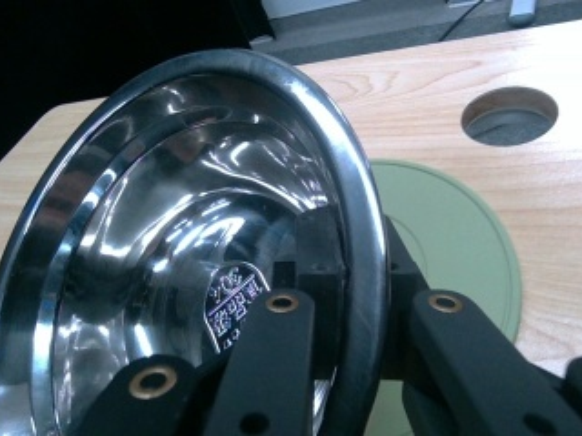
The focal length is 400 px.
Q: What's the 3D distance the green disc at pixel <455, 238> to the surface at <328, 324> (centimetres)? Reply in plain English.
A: Looks like 13.3cm.
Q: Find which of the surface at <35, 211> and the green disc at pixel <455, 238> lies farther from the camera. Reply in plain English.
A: The green disc at pixel <455, 238> is the farther one.
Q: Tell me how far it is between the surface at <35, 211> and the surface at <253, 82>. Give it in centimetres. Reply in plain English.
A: Around 10.2cm, point to point.
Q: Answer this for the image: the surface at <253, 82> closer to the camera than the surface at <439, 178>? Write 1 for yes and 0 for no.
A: 1
